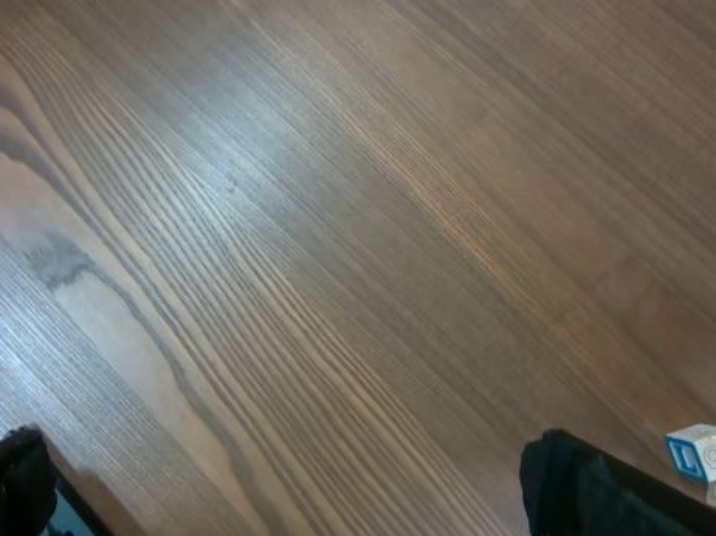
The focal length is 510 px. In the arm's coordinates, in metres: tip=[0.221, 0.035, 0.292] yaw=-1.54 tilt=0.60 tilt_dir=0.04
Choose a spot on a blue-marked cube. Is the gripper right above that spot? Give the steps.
Blue-marked cube: pixel (704, 454)
Going straight down, the gripper lands at: (296, 377)
Error right in the picture ≈ 0.294 m
Error up in the picture ≈ -0.049 m
Picture right, in the arm's axes = (cos(yaw), sin(yaw)) = (cos(-1.54), sin(-1.54)) = (0.031, -1.000)
Picture up, in the arm's axes = (-sin(yaw), cos(yaw)) = (1.000, 0.031)
Move = error right × picture right + error up × picture up = 0.294 × (0.031, -1.000) + (-0.049) × (1.000, 0.031) = (-0.040, -0.296) m
Goal = tip + move = (0.221, 0.035) + (-0.040, -0.296) = (0.181, -0.261) m
Length of the move = √((-0.040)² + (-0.296)²) = 0.299 m
Lined up (within 0.02 m)? 0.299 ≥ 0.02, so no
